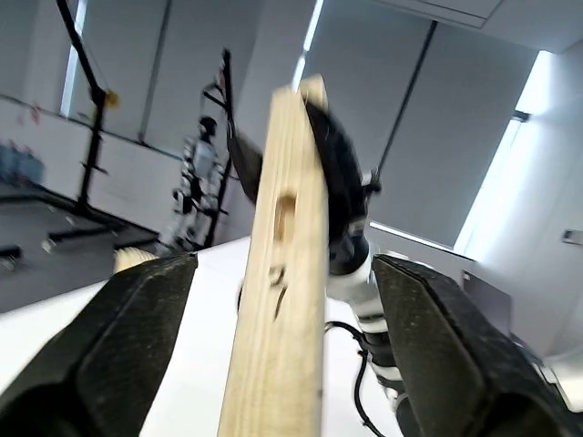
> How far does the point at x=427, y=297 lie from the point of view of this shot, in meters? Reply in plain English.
In camera coordinates, the point at x=427, y=297 has a depth of 0.065 m.
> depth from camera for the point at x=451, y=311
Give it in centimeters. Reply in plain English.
In camera coordinates, the point at x=451, y=311 has a depth of 6.0 cm.
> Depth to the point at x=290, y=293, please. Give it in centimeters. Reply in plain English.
Looking through the camera, the point at x=290, y=293 is about 11.4 cm away.
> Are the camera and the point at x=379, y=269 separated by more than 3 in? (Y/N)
Y.
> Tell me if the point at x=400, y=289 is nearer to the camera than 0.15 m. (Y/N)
Y.
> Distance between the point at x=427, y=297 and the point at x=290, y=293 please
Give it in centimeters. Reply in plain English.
The point at x=427, y=297 and the point at x=290, y=293 sit about 5.9 cm from each other.
